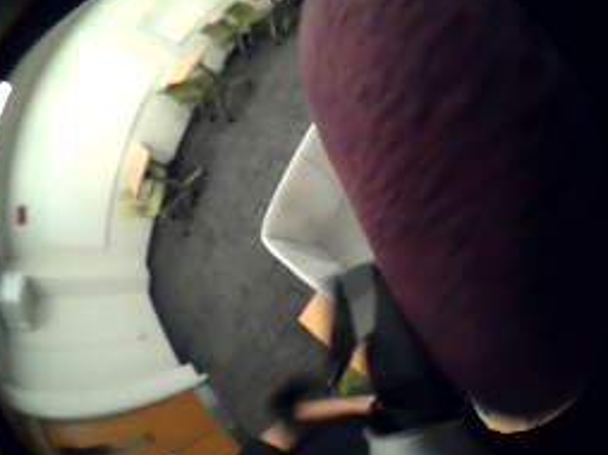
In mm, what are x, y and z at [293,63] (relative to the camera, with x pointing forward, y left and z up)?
(1564, 28, 1754)

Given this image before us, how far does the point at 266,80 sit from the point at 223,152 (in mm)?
972

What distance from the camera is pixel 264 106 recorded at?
1.63 metres

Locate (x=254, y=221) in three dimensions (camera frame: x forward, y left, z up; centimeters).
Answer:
(148.5, 39.8, 5.0)

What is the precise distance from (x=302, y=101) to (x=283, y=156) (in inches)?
21.85

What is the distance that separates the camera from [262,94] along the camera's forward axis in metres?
1.68

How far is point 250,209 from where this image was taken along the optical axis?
59.95 inches

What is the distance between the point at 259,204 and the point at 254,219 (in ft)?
0.41

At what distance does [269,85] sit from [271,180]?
118.3 centimetres

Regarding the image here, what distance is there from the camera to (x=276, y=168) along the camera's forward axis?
1455 millimetres

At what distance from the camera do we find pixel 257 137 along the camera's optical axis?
1.61 meters

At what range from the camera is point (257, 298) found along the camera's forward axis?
1376mm

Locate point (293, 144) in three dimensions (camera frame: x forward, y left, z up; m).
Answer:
(1.419, 0.069, 0.666)

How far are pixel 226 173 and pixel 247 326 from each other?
147.4cm

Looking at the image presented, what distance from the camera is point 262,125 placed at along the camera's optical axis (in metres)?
1.60

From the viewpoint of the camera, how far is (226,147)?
5.861 feet

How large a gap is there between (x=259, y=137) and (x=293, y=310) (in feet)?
4.94

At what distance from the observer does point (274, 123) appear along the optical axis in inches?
60.71
